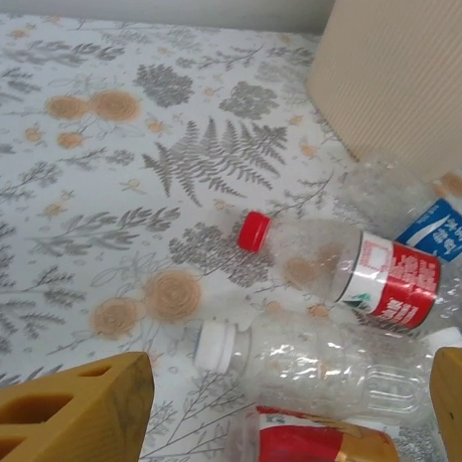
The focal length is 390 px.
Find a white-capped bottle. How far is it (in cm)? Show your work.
Position in the image: (302, 363)
Edges: (323, 416), (332, 322)
Size in pixels = sqrt((332 - 323)^2 + (416 - 322)^2) = 94 px
Actual size ≈ 5.8 cm
Distance from the camera = focal length * actual size / size in pixels = 390 * 5.8 / 94 = 24.1 cm
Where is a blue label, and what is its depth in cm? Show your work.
Position in the image: (441, 232)
Edges: (419, 217), (457, 255)
Size in pixels = sqrt((457 - 419)^2 + (255 - 217)^2) = 54 px
Actual size ≈ 4.5 cm
Distance from the camera = focal length * actual size / size in pixels = 390 * 4.5 / 54 = 32.5 cm
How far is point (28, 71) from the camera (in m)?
0.351
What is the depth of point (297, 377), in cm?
23.6
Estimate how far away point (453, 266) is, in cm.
31.4
